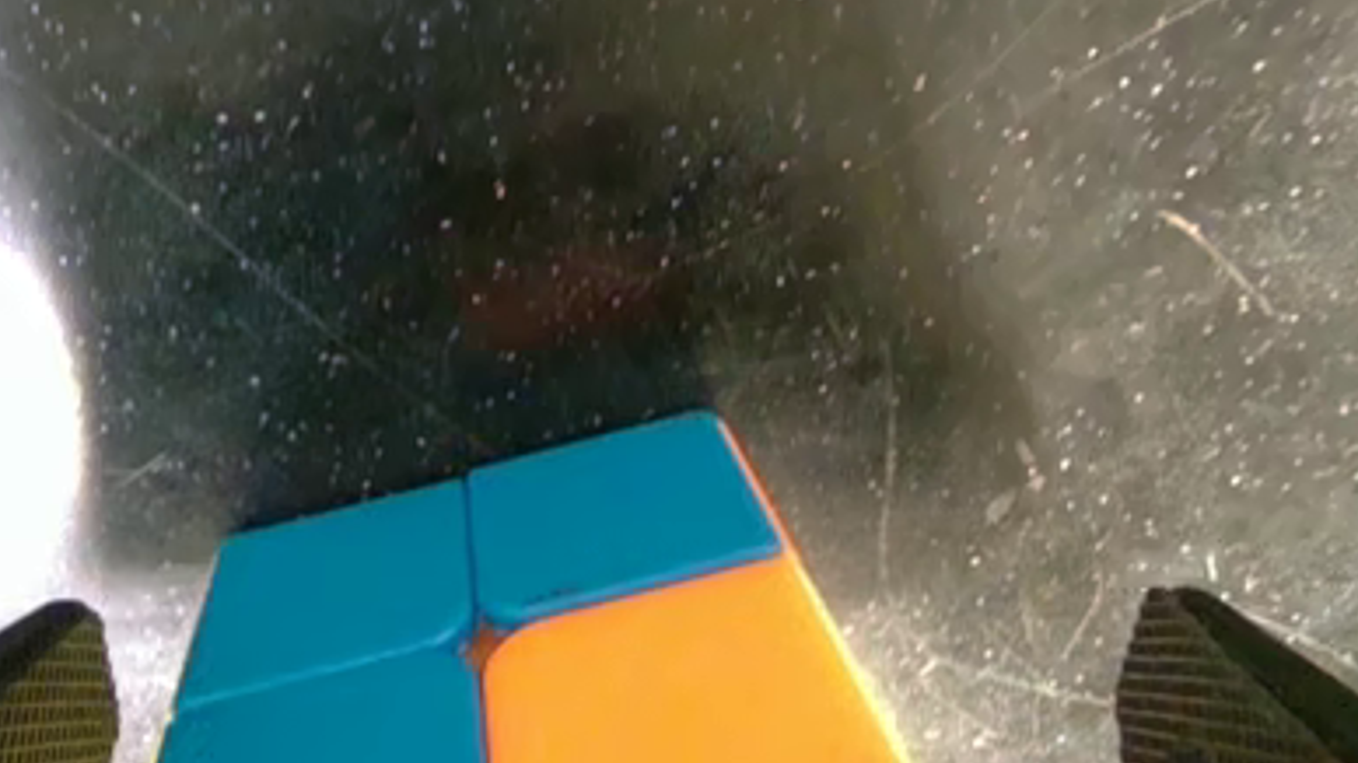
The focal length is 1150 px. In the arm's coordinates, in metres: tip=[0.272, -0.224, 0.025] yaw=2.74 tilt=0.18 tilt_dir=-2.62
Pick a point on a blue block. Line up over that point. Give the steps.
Blue block: at (614, 516)
Where the gripper would land: (529, 566)
Offset right in the picture ≈ 0.005 m
Offset up in the picture ≈ 0.015 m
Picture right, in the arm's axes = (cos(yaw), sin(yaw)) = (cos(2.74), sin(2.74)) = (-0.920, 0.391)
Picture up, in the arm's axes = (-sin(yaw), cos(yaw)) = (-0.391, -0.920)
Move = offset right × picture right + offset up × picture up = 0.005 × (-0.920, 0.391) + 0.015 × (-0.391, -0.920) = (-0.010, -0.012) m
Goal = tip + move = (0.272, -0.224) + (-0.010, -0.012) = (0.262, -0.236) m
Length of the move = √((-0.010)² + (-0.012)²) = 0.016 m
Already lined up (within 0.02 m)? 0.016 < 0.02, so yes
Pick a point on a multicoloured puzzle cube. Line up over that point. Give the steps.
Multicoloured puzzle cube: at (523, 705)
Where the gripper would land: (529, 566)
Offset right in the picture ≈ -0.004 m
Offset up in the picture ≈ 0.011 m, ignoring height (the point only appears below the landing spot because of the viewpoint)
Picture right, in the arm's axes = (cos(yaw), sin(yaw)) = (cos(2.74), sin(2.74)) = (-0.920, 0.391)
Picture up, in the arm's axes = (-sin(yaw), cos(yaw)) = (-0.391, -0.920)
Move = offset right × picture right + offset up × picture up = -0.004 × (-0.920, 0.391) + 0.011 × (-0.391, -0.920) = (-0.001, -0.012) m
Goal = tip + move = (0.272, -0.224) + (-0.001, -0.012) = (0.271, -0.236) m
Length of the move = √((-0.001)² + (-0.012)²) = 0.012 m
Already lined up (within 0.02 m)? 0.012 < 0.02, so yes
